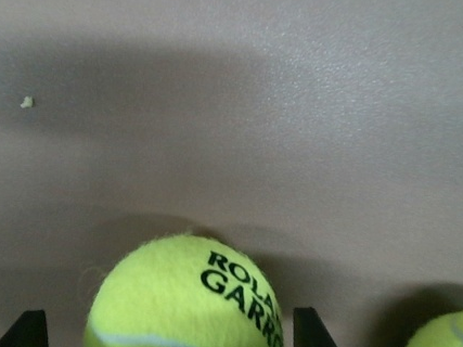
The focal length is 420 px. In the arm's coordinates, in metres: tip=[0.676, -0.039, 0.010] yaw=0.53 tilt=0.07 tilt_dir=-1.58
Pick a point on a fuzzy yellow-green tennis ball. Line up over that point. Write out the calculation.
Fuzzy yellow-green tennis ball: pixel (182, 343)
Going straight down, the gripper lands at: (171, 318)
Offset right in the picture ≈ 0.007 m
Offset up in the picture ≈ 0.020 m, after correcting for the viewing angle (in raw pixels, the point is below the landing spot)
Picture right, in the arm's axes = (cos(yaw), sin(yaw)) = (cos(0.53), sin(0.53)) = (0.863, 0.506)
Picture up, in the arm's axes = (-sin(yaw), cos(yaw)) = (-0.506, 0.863)
Move = offset right · picture right + offset up · picture up = 0.007 · (0.863, 0.506) + 0.020 · (-0.506, 0.863) = (-0.004, 0.021) m
New position = tip + move = (0.676, -0.039) + (-0.004, 0.021) = (0.672, -0.018) m
Distance to move = √((-0.004)² + 0.021²) = 0.021 m
Lined up before the move (within 0.02 m)? 0.021 ≥ 0.02, so no
